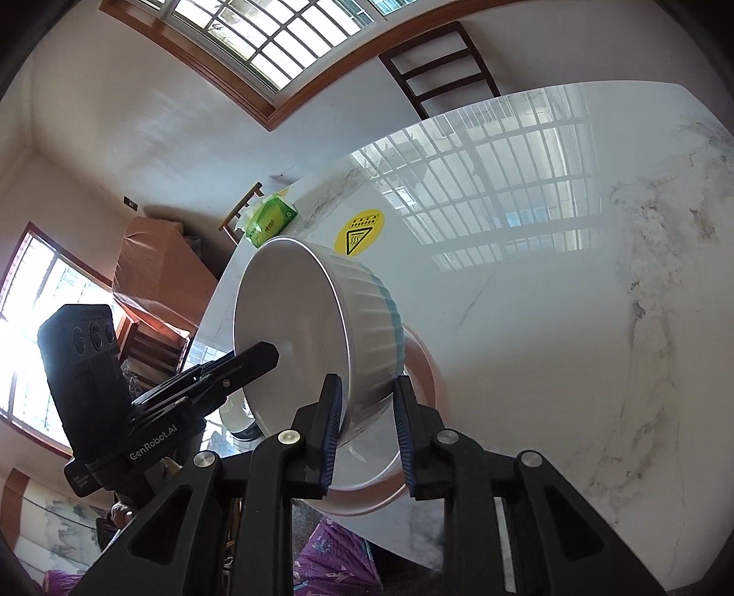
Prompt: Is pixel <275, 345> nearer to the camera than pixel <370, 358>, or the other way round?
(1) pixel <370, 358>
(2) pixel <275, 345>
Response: (1)

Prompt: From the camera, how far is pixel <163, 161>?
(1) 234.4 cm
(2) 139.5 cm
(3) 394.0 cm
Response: (2)

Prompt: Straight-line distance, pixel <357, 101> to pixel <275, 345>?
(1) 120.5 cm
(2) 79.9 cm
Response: (1)

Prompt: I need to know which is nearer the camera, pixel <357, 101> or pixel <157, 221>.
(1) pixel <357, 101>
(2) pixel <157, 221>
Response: (1)

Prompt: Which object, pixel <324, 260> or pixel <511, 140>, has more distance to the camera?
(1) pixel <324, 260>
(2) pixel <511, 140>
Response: (2)

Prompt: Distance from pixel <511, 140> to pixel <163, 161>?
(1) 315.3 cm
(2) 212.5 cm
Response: (2)

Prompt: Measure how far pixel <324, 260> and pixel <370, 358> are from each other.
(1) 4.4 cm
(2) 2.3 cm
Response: (1)

